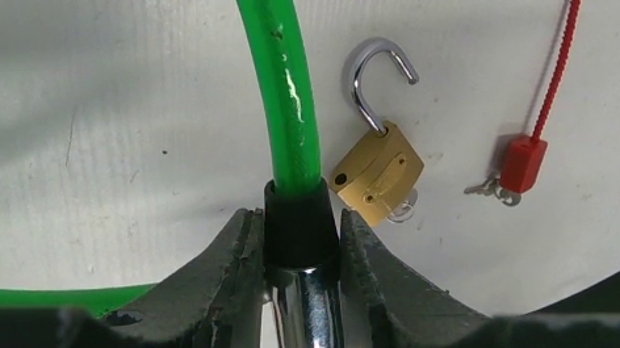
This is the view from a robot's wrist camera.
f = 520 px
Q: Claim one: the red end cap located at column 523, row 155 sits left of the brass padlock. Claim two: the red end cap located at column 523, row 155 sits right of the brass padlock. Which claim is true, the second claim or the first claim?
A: the second claim
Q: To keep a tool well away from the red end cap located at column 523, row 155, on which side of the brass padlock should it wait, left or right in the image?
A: left
